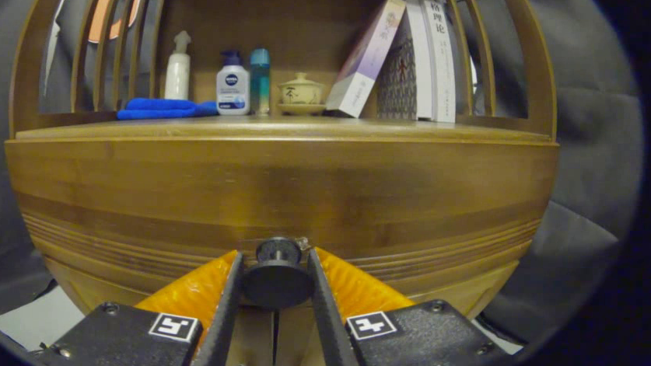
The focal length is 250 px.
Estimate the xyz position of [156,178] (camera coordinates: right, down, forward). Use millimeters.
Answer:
(-101, 0, 127)

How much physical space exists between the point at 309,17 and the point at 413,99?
29.4 centimetres

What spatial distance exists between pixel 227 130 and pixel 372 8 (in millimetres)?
515

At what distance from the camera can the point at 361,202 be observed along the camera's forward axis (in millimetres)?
153

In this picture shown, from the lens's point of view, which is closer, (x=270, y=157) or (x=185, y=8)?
(x=270, y=157)

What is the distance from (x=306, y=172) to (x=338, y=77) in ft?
1.22

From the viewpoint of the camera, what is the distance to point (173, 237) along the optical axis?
0.14 metres

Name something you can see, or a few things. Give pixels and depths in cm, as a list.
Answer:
- drawer knob [277, 276]: 11.0 cm

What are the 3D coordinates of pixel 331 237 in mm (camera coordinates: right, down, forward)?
(5, 40, 158)

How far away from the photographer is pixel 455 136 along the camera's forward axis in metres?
0.15

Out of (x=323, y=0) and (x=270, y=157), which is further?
(x=323, y=0)

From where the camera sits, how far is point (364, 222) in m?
0.16

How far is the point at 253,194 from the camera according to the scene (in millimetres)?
141

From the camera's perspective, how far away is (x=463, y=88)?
0.30 meters

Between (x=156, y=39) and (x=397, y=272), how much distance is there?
58.7cm

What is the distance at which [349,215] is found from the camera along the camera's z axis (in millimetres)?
155

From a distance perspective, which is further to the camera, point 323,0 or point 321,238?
point 323,0

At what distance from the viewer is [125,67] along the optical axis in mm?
270
